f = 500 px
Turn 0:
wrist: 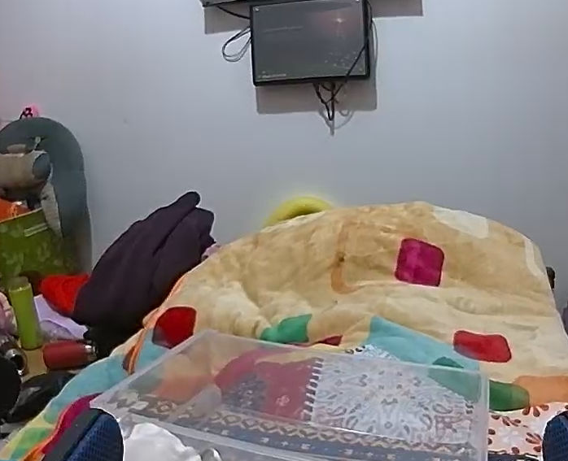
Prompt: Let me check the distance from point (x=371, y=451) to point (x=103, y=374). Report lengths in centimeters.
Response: Going straight from point (x=371, y=451) to point (x=103, y=374) covers 53.8cm.

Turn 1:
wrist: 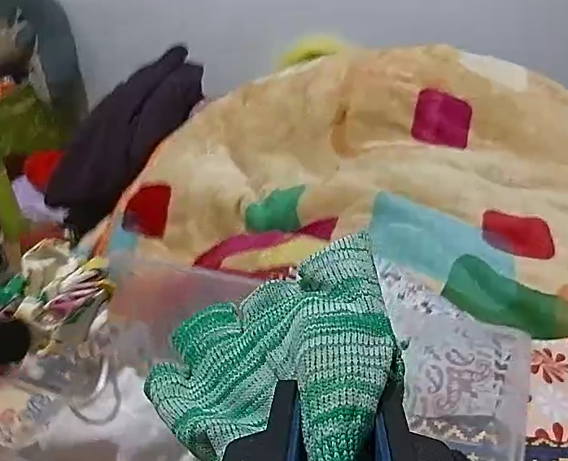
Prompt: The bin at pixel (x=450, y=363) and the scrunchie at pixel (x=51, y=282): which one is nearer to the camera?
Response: Of the two, the bin at pixel (x=450, y=363) and the scrunchie at pixel (x=51, y=282), the one nearest the camera is the scrunchie.

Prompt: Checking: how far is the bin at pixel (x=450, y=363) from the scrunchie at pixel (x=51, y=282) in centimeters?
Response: In the real scene, the bin at pixel (x=450, y=363) and the scrunchie at pixel (x=51, y=282) are separated by 23.7cm, point to point.

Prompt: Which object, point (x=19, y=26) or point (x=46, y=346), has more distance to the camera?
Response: Between point (x=19, y=26) and point (x=46, y=346), the greater distance from the camera belongs to point (x=19, y=26).

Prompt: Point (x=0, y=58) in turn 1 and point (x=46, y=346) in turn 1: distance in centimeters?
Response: Point (x=0, y=58) in turn 1 and point (x=46, y=346) in turn 1 are 177.9cm apart.

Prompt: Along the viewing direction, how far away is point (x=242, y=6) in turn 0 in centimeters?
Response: Measured from the camera, point (x=242, y=6) in turn 0 is 164.5cm away.

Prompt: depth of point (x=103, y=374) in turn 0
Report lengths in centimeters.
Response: Looking through the camera, point (x=103, y=374) in turn 0 is about 76.7cm away.

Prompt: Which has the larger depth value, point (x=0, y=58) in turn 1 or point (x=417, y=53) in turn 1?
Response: From the camera's viewpoint, the farther of point (x=0, y=58) in turn 1 and point (x=417, y=53) in turn 1 is point (x=0, y=58) in turn 1.

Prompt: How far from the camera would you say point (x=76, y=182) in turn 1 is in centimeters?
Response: From where the picture was taken, point (x=76, y=182) in turn 1 is about 87.7cm away.

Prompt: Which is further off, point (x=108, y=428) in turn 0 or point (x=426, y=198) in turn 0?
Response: Between point (x=108, y=428) in turn 0 and point (x=426, y=198) in turn 0, the one lying at greater depth is point (x=426, y=198) in turn 0.

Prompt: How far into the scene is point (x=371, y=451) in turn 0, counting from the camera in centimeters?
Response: The image puts point (x=371, y=451) in turn 0 at a depth of 37.8cm.

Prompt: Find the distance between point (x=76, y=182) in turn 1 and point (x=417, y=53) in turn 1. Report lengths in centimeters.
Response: The distance from point (x=76, y=182) in turn 1 to point (x=417, y=53) in turn 1 is 63.6cm.

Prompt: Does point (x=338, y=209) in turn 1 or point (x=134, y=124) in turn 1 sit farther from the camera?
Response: In terms of distance to the camera, between point (x=338, y=209) in turn 1 and point (x=134, y=124) in turn 1 the larger belongs to point (x=134, y=124) in turn 1.

